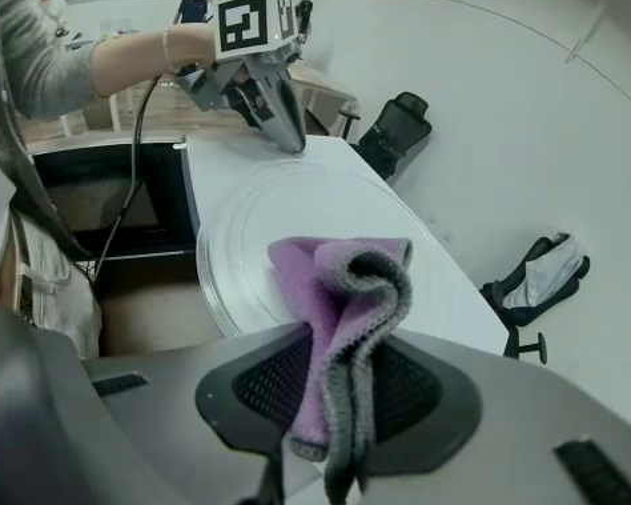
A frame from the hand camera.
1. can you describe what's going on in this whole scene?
a gripper is holding a folded cloth over a white table with a big round plate-like thing on it. a person on the left is holding another gripper device with a black and white marker on it. there are a couple of dark chairs on the pale floor in the background.
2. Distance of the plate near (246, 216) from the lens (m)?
0.18 meters.
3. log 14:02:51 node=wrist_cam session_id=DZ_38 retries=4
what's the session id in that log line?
DZ_38
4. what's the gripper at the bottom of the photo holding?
a folded purple and grey cloth
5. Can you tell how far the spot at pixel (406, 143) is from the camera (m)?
1.48 meters.
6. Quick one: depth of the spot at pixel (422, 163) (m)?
1.58 meters.
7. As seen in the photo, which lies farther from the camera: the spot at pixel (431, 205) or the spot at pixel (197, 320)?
The spot at pixel (431, 205).
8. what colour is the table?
the table is white.
